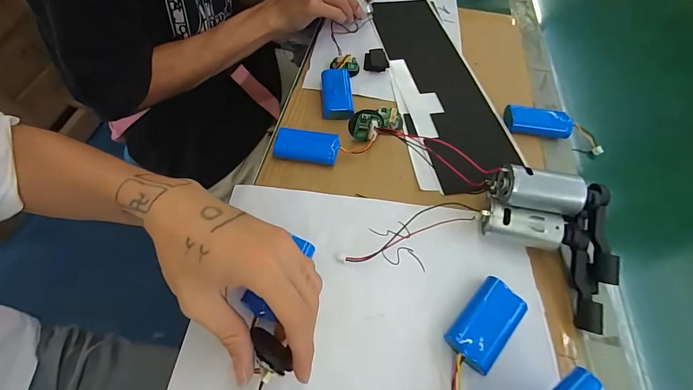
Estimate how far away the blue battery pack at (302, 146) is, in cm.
36.4
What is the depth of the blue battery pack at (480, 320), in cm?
26.7
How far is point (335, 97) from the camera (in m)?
0.40
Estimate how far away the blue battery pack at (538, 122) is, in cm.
39.8
